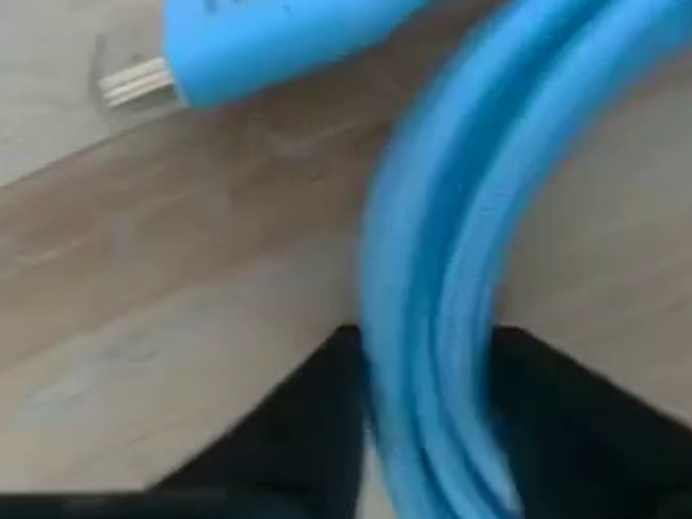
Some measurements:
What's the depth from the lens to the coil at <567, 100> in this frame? 81 millimetres.
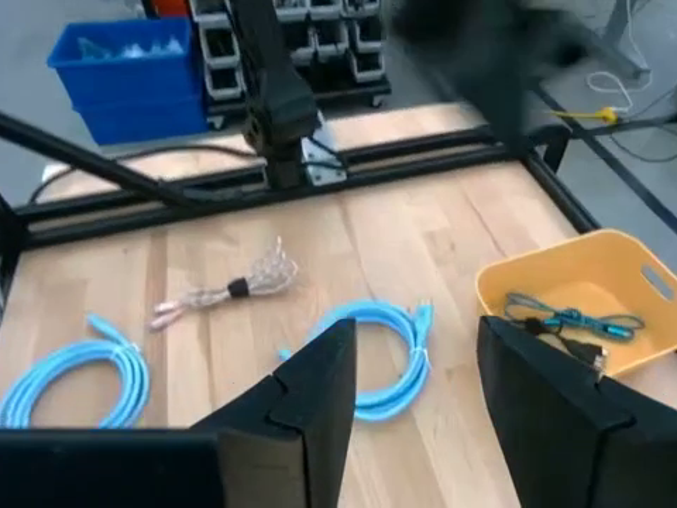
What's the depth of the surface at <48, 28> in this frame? 3176 millimetres.
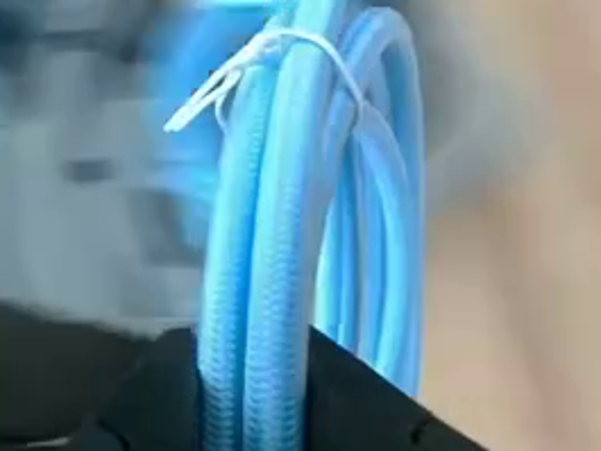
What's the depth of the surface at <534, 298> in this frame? 364 millimetres.
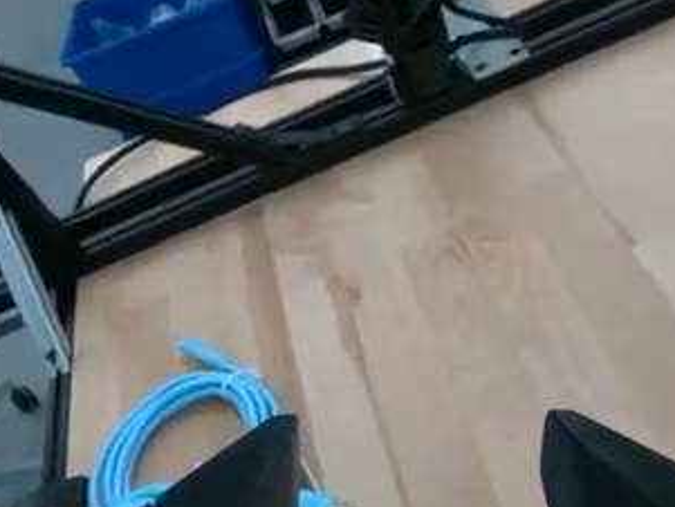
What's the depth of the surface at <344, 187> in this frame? 619 millimetres.
